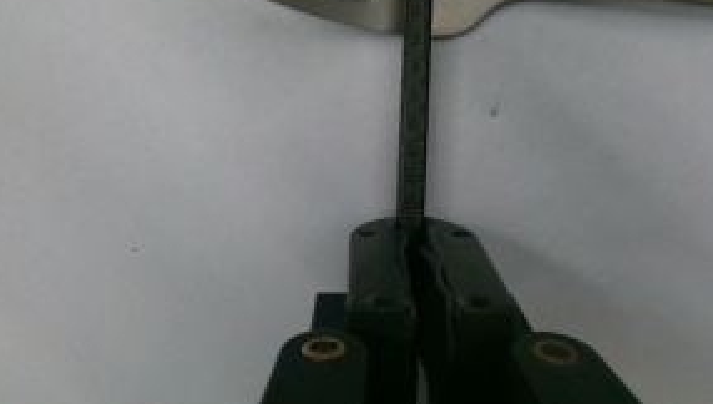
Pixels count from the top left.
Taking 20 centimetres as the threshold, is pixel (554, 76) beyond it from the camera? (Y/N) N
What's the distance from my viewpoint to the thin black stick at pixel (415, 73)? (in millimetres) 103 millimetres
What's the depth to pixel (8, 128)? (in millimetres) 110 millimetres
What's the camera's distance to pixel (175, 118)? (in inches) 4.3 inches
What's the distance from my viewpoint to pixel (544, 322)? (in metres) 0.106 metres
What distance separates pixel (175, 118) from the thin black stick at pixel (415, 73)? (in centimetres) 4.8 centimetres
